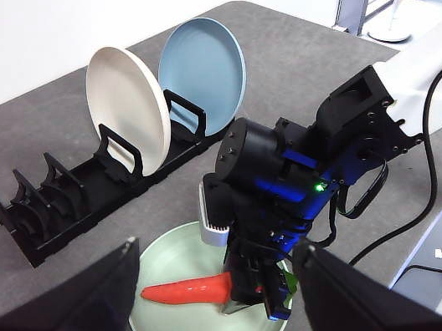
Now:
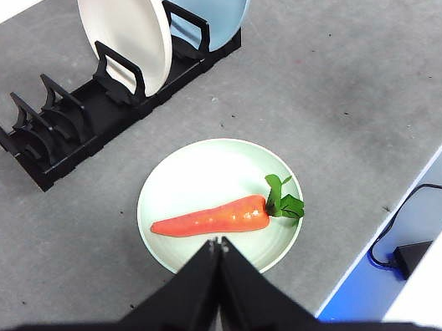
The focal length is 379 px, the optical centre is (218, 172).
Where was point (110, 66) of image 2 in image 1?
[111, 146]
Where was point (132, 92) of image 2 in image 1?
[130, 171]
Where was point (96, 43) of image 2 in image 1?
[100, 125]
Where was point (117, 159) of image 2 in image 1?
[110, 236]
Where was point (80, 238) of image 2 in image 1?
hidden
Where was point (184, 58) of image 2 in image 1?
[182, 141]
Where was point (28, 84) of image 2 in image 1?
[30, 158]
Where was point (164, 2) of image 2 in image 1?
[166, 91]
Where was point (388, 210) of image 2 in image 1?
hidden
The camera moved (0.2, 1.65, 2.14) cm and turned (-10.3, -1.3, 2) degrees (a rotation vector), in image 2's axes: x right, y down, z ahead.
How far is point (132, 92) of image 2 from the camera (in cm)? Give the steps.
In image 1: (130, 171)
Lens distortion: small
Without the rotation = (130, 171) rotated by (10.3, 1.3, -2) degrees = (137, 105)
Shift in y = 105 - 92 = 13 px
Pixels from centre = 105 - 172 = -67 px
Depth = (focal length × move down - pixels from centre × move ahead) / shift = (379 × 1.65 - (-67) × 2.14) / 13 = (625.35 - (-143.38)) / 13 = 768.73 / 13 = 59.1 cm
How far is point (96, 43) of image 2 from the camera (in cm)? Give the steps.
In image 1: (100, 125)
Lens distortion: small
Without the rotation = (100, 125) rotated by (10.3, 1.3, -2) degrees = (102, 58)
Shift in y = 58 - 43 = 15 px
Pixels from centre = 58 - 172 = -114 px
Depth = (focal length × move down - pixels from centre × move ahead) / shift = (379 × 1.65 - (-114) × 2.14) / 15 = (625.35 - (-243.96)) / 15 = 869.31 / 15 = 58.0 cm
